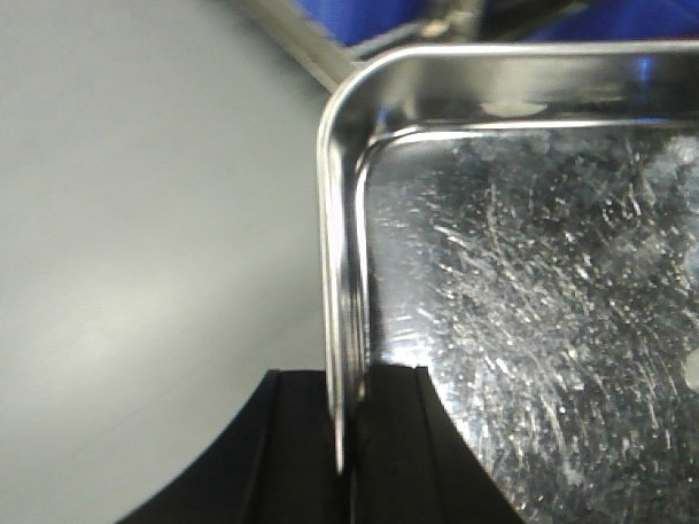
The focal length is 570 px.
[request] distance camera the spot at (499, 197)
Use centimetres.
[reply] 14.4 cm.
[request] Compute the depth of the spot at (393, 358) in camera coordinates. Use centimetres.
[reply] 13.8 cm.
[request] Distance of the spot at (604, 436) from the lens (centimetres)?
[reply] 13.5 cm.
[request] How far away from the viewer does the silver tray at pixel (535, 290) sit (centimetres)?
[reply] 14.0 cm.
